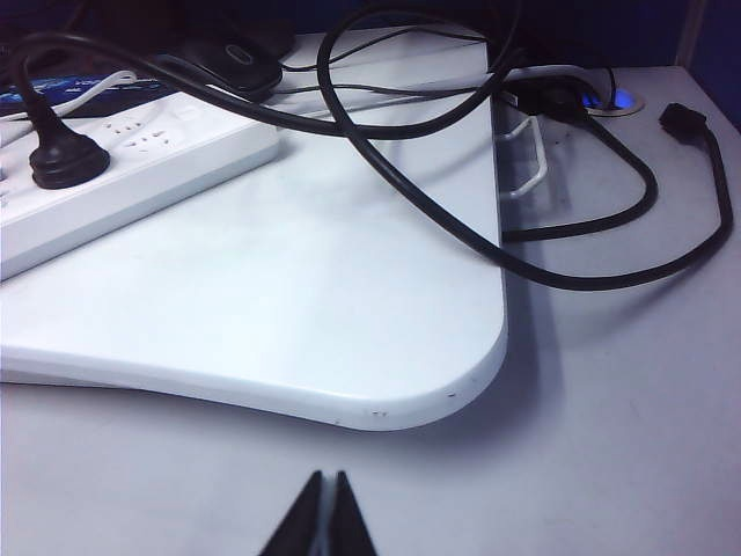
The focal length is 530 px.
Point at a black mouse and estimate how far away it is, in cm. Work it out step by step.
Location: (248, 72)
Edges: (178, 45), (277, 83)
Size in the image = sqrt((277 - 178)^2 + (83 - 45)^2) = 106 px
True size ≈ 7.9 cm
Distance = focal length * true size / size in the image = 530 * 7.9 / 106 = 39.5 cm
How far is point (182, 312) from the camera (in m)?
0.225
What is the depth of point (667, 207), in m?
0.354
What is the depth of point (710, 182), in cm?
37.5
